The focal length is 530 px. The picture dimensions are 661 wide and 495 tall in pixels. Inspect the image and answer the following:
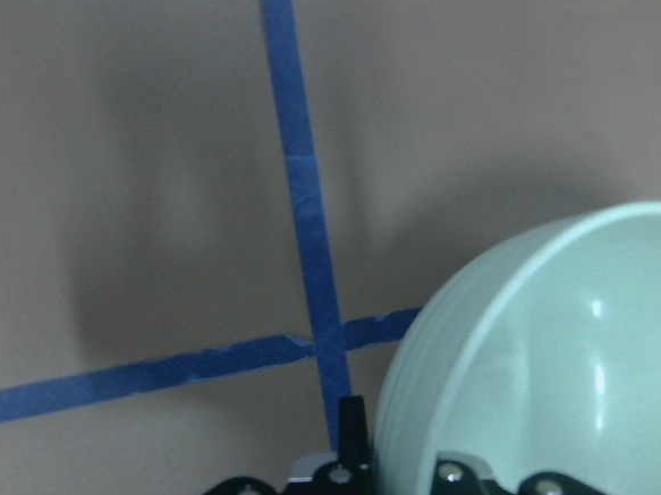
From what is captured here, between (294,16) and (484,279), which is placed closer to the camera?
(484,279)

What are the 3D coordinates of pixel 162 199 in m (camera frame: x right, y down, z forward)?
(-0.051, -0.015, 0.162)

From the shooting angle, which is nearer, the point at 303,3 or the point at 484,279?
the point at 484,279

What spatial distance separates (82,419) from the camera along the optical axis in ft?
0.529

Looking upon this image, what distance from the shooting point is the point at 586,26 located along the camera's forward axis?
0.184m

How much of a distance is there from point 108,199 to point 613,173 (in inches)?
6.85

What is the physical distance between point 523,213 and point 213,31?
120mm

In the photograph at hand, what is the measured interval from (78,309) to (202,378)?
1.68 inches

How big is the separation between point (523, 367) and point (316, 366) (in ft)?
0.219

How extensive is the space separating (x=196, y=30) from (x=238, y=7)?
0.015 meters

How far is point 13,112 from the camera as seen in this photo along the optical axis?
5.96 inches

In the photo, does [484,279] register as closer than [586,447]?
Yes

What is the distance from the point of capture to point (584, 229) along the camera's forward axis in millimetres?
127

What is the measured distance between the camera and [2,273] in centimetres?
15.4

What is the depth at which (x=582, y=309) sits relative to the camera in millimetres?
164

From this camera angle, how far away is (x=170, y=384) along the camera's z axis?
166mm

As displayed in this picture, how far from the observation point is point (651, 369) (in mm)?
163

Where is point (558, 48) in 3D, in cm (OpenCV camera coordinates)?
(8.0, -7.0, 18.3)

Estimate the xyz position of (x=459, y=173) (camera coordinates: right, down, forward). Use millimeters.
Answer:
(44, -25, 180)

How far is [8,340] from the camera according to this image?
0.156 meters
